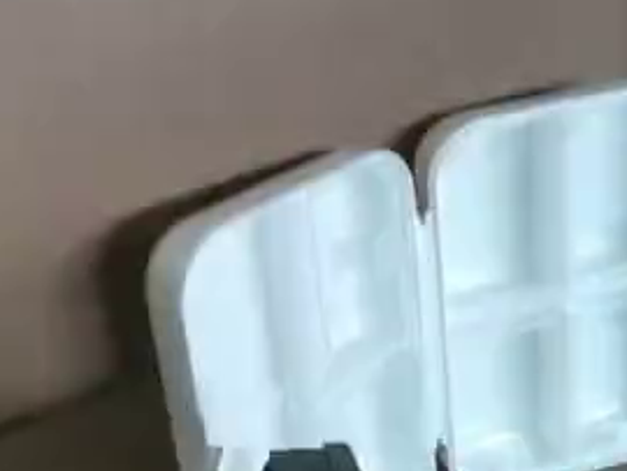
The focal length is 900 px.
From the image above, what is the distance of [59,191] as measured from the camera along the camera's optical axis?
18.6cm

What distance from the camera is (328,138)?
0.222 metres

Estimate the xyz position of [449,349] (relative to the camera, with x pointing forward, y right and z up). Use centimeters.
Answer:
(24.7, 3.5, -3.0)

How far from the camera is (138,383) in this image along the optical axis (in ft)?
0.688

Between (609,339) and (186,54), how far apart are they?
15.1cm

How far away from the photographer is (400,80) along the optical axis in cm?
22.9

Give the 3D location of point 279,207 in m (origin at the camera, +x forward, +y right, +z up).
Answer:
(0.200, -0.008, 0.006)

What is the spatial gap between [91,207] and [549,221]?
126mm

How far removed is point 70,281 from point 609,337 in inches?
6.21

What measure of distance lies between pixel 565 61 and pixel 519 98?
19mm

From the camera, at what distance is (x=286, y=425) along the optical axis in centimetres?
21.2

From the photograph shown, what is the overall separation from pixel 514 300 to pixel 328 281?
0.212ft

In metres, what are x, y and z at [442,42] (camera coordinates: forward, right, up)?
(0.234, 0.032, 0.049)

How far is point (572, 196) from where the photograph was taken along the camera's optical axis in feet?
0.831

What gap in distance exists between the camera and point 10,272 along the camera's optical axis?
18.4 centimetres

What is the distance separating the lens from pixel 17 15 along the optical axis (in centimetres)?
17.1

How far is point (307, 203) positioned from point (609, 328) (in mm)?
111

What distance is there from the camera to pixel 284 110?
0.697 ft
